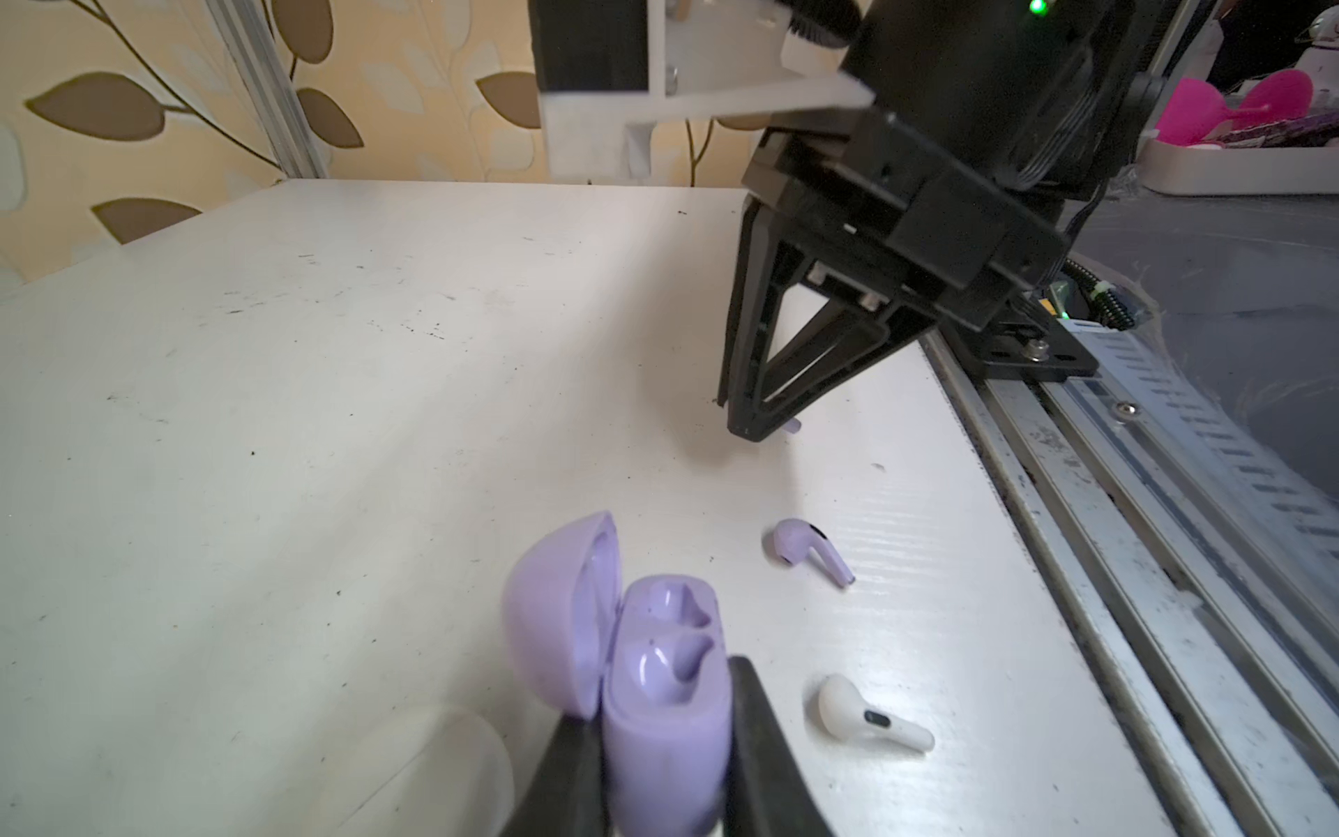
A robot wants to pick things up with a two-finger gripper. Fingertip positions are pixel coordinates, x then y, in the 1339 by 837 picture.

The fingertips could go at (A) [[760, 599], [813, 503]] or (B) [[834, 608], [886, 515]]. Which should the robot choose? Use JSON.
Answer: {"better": "A", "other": "slips"}

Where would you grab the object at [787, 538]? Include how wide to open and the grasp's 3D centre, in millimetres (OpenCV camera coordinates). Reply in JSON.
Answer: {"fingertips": [[762, 600], [822, 508]], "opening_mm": 50, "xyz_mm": [49, 49, 183]}

